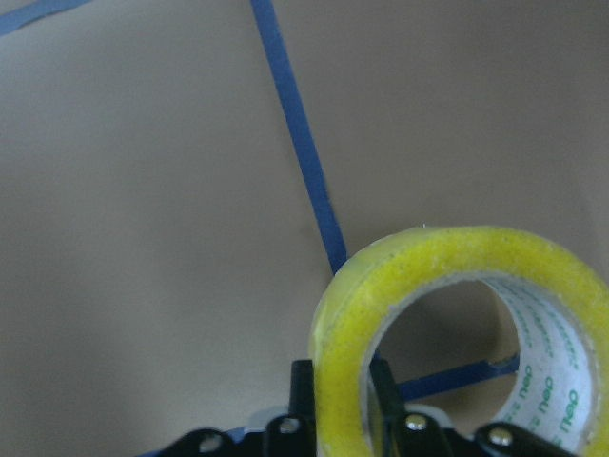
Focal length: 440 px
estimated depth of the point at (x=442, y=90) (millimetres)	210
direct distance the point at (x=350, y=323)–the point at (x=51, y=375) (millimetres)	178
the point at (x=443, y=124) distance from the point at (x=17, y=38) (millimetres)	217
